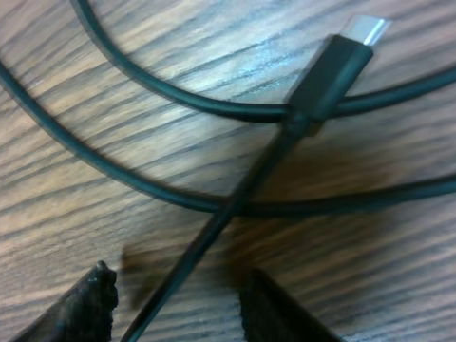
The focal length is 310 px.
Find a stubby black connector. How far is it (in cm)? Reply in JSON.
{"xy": [328, 80], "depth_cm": 7.7}
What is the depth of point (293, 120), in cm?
8.4
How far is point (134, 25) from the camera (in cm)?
9.9
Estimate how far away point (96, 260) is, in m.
0.113
